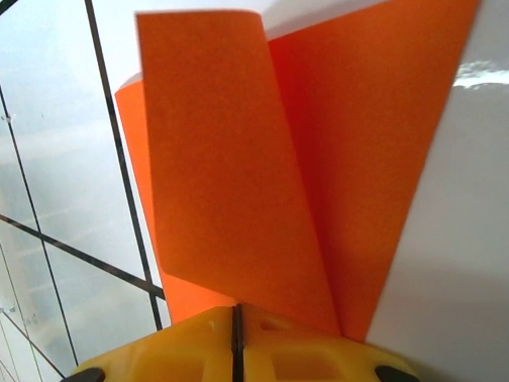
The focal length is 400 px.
### In the wrist view, how should the gripper be shifted to sit in line with the paper @ (288, 144)? A rough figure will do.
Right: 1 cm, up: 5 cm.

### What distance separates the paper @ (288, 144) from the camera? A rough figure will do.
7 cm.

